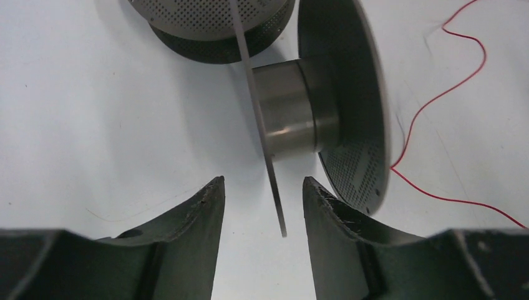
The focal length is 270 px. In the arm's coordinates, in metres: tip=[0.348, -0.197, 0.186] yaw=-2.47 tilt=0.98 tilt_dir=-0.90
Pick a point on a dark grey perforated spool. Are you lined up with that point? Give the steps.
Dark grey perforated spool: pixel (335, 37)
Where the gripper would land, going straight down: (265, 182)
Gap right in the image ≈ 0.047 m
Gap up in the image ≈ 0.093 m
Image right, in the arm's axes = (cos(yaw), sin(yaw)) = (cos(-2.47), sin(-2.47)) = (-0.783, -0.622)
Image up, in the arm's axes = (-sin(yaw), cos(yaw)) = (0.622, -0.783)
Move = gap right × image right + gap up × image up = 0.047 × (-0.783, -0.622) + 0.093 × (0.622, -0.783) = (0.021, -0.102) m
Target = tip + move = (0.348, -0.197) + (0.021, -0.102) = (0.369, -0.299) m
Length of the move = √(0.021² + (-0.102)²) = 0.104 m
Lined up (within 0.02 m)? 0.104 ≥ 0.02, so no
